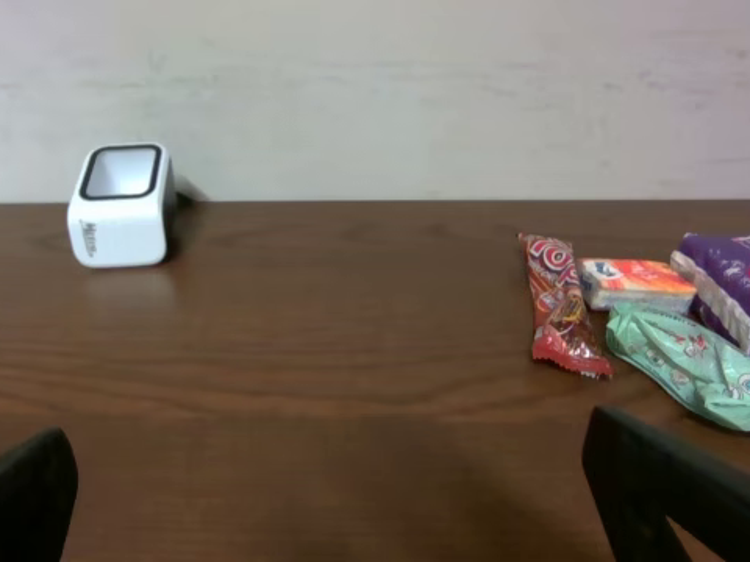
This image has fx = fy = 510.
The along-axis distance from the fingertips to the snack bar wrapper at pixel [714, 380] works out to 17.6 cm.
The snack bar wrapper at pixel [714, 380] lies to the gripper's right.
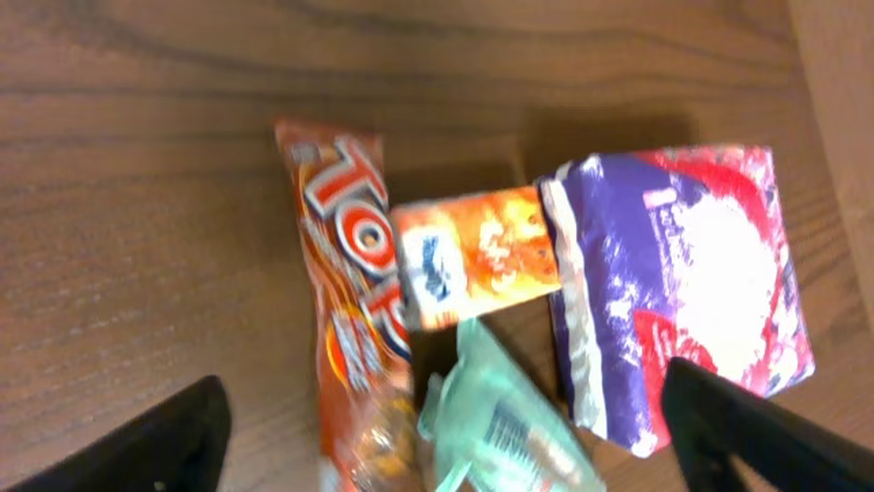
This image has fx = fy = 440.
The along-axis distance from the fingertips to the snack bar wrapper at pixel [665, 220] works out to 10.8 cm.
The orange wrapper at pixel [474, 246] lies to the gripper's right.
